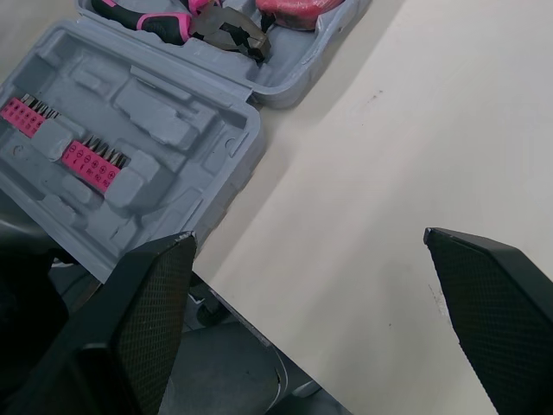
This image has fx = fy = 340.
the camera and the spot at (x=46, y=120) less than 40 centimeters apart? yep
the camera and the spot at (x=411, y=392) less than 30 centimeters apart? yep
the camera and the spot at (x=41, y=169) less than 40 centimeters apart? yep
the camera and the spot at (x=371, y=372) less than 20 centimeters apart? yep
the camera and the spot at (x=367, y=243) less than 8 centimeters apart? nope
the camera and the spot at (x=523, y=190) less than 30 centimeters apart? yep
